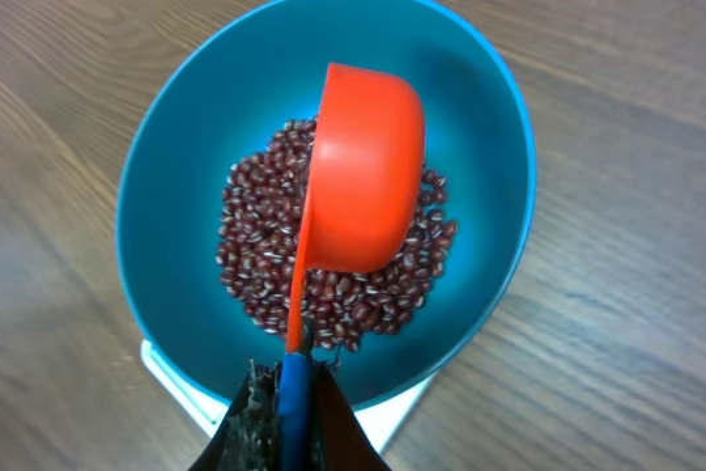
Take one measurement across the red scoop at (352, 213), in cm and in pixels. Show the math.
Actual size ≈ 2.9 cm
Edges: (303, 206), (409, 223)
Size in pixels = sqrt((409 - 303)^2 + (223 - 206)^2) = 107 px
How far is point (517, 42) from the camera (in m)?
0.244
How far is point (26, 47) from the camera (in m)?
0.431
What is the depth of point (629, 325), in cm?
19.4
